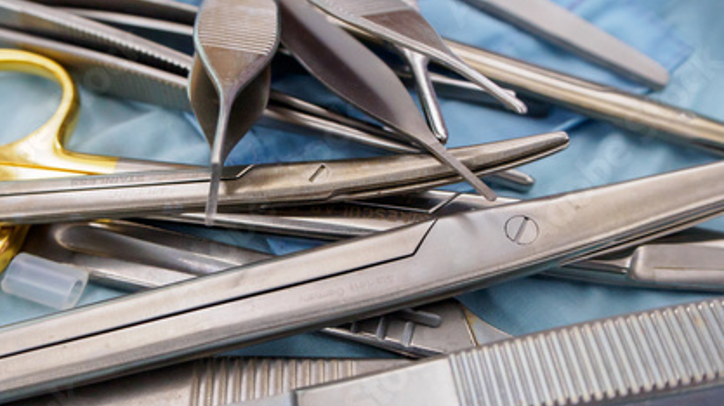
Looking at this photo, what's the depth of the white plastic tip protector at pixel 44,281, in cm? It's roughly 16.5 cm from the lens.
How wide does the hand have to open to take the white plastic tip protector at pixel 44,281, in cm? Best guess: 0.7 cm.
